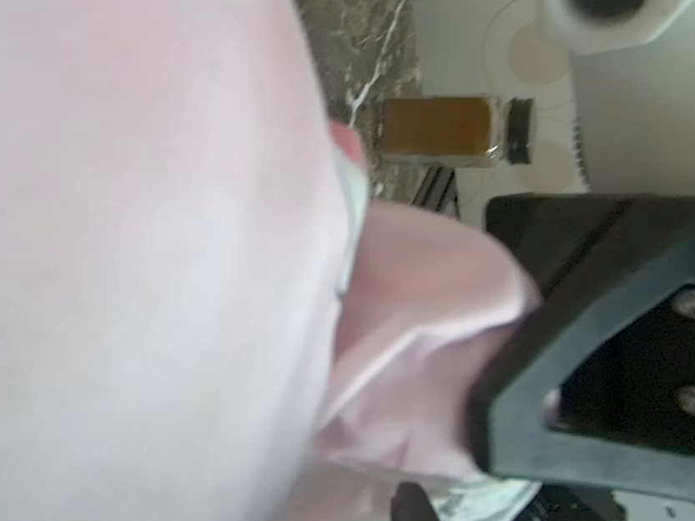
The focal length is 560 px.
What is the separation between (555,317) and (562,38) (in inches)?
2.92

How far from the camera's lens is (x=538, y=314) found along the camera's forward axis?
0.119 m

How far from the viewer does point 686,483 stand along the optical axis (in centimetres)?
13.4

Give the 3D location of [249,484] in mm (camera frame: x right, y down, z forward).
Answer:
(-14, 28, 80)

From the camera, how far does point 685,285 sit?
133mm

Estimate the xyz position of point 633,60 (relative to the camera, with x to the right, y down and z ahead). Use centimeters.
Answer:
(7.6, -5.0, 14.7)

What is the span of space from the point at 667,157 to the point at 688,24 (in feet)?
0.117

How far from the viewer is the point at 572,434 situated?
0.116m

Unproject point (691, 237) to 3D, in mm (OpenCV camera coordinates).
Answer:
(75, -5, 126)

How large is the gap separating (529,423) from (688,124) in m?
0.094

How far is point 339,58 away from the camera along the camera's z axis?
14.12 inches

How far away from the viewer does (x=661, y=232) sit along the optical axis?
128mm

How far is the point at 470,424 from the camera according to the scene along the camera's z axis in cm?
10.9

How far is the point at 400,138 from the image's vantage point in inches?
16.70

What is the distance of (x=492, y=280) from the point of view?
0.383ft

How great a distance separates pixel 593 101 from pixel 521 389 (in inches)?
3.58
